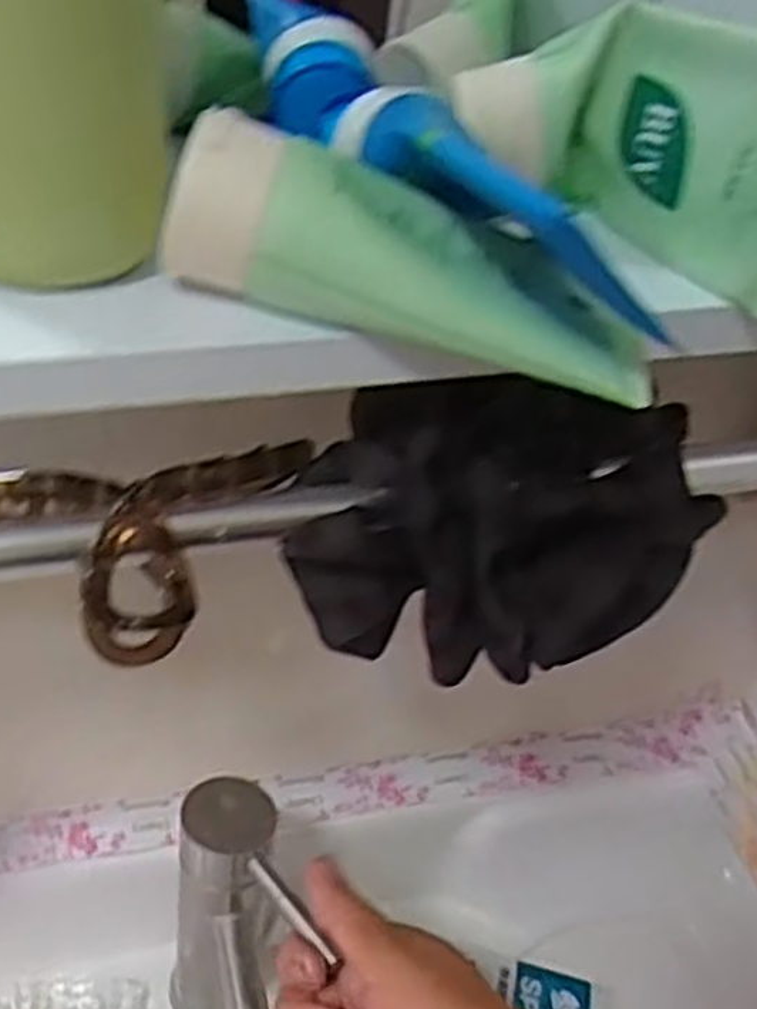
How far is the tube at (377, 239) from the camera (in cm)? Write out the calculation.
Endpoints: (166, 204), (646, 349)
Actual size ≈ 13.6 cm
Size in the image = √((646 - 166)² + (349 - 204)²) = 501 px
Focal length ≈ 1030 px
Depth = focal length × actual size / size in the image = 1030 × 13.6 / 501 = 28.0 cm
